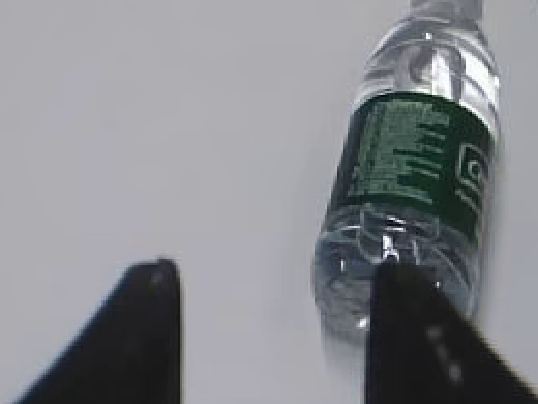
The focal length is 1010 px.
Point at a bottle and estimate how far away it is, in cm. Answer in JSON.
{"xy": [421, 141], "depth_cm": 37.4}
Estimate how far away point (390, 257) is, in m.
0.348
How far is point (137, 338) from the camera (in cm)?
9.6
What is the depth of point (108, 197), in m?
0.433
